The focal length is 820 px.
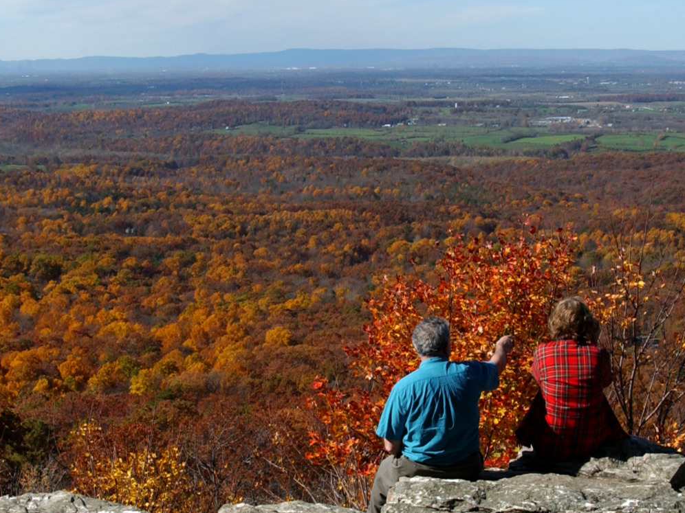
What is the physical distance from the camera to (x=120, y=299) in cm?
7877

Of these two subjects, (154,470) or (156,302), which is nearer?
(154,470)

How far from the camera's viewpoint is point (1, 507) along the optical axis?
820cm

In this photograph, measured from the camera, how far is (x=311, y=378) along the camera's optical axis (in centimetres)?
3992

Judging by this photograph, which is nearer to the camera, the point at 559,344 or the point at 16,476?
the point at 559,344

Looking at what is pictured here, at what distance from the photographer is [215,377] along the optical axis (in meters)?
45.9

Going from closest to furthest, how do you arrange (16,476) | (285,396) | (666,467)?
(666,467) < (16,476) < (285,396)

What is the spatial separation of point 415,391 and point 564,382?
137 centimetres

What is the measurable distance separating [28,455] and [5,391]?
2278 cm

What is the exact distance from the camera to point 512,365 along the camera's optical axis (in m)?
11.8

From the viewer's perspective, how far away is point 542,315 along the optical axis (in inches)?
489

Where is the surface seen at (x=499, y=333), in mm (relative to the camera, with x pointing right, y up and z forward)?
(2360, -1166, 12161)

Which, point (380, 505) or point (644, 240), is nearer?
point (380, 505)

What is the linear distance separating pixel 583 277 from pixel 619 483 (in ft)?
25.7

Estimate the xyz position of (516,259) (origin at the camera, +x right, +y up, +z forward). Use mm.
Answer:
(2755, -59, 12888)

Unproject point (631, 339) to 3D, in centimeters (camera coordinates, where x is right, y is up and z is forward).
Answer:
(493, -143, 1379)

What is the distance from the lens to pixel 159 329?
65892 millimetres

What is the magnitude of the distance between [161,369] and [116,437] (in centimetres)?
2437

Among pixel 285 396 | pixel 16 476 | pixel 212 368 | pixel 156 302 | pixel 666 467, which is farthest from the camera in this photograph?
pixel 156 302

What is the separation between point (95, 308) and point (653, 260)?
219 ft

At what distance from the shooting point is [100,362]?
56.1m

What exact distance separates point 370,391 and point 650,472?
8.77 meters

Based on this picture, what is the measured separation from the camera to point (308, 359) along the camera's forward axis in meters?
47.7
